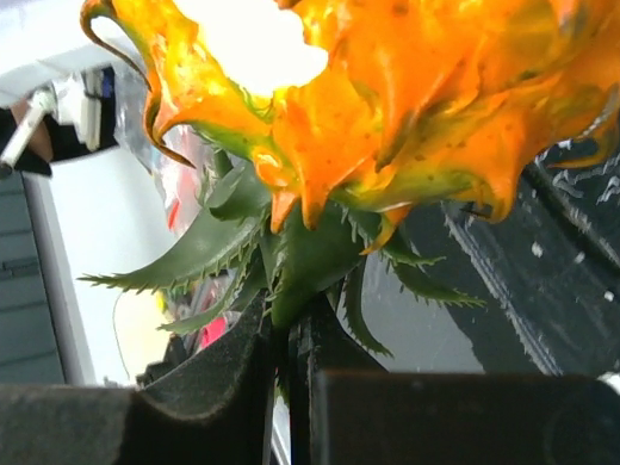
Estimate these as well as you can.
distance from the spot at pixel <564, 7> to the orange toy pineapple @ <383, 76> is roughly 0.029 m
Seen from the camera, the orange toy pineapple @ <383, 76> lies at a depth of 0.084 m.
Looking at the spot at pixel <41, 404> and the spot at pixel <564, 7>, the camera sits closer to the spot at pixel <41, 404>.
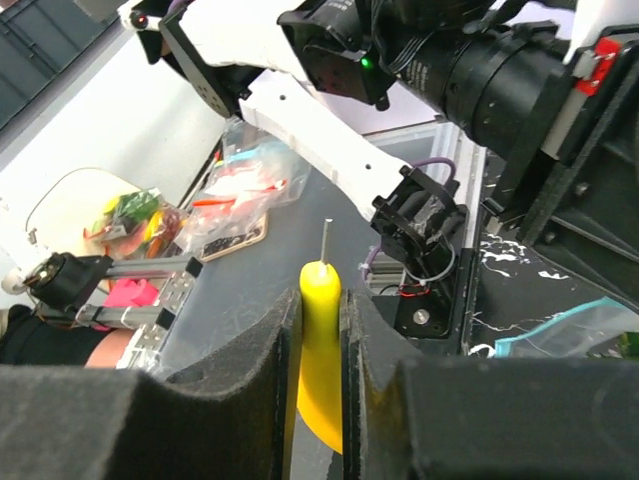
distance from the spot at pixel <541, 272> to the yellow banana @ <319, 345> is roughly 0.415 m
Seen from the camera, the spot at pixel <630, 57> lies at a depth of 0.147 m.
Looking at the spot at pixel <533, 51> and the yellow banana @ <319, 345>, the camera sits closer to the yellow banana @ <319, 345>.
